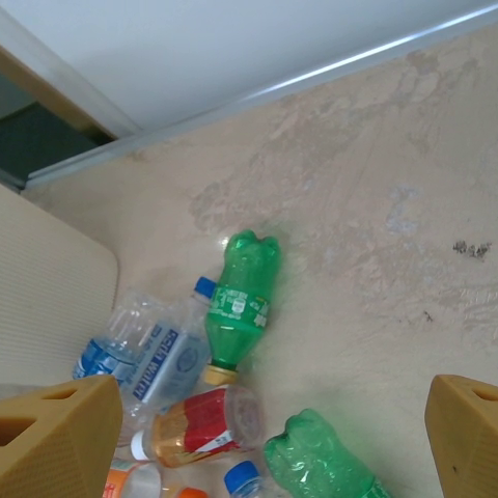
Would you say the labelled bottle located at (216, 422) or the blue label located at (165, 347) is farther from the gripper's fingertips? Answer in JSON.
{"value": "blue label"}
Do the jaws appear to the left of the yellow cap located at (216, 376)? Answer in JSON.
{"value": false}
Considering only the image's vertical axis, to reach the labelled bottle located at (216, 422), which way does the green bottle located at (237, 316) need to move? Answer in JSON.
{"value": "down"}
to avoid bumping into the green bottle located at (237, 316), should the gripper go left or right? Answer in JSON.
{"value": "right"}
